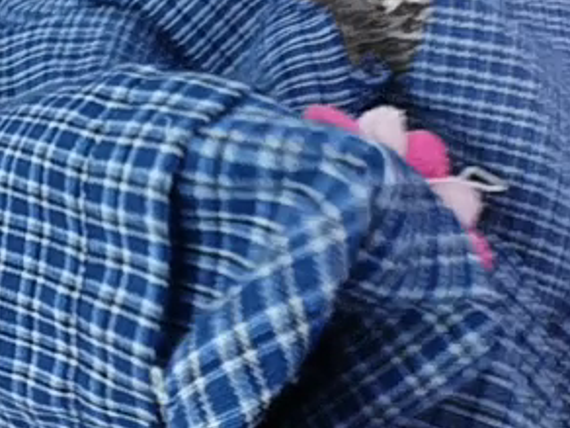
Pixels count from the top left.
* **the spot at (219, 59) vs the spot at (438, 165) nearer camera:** The spot at (438, 165).
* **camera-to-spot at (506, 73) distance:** 20 cm.
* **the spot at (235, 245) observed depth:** 10 cm.
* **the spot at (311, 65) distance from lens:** 19 cm.
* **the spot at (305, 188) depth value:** 9 cm.
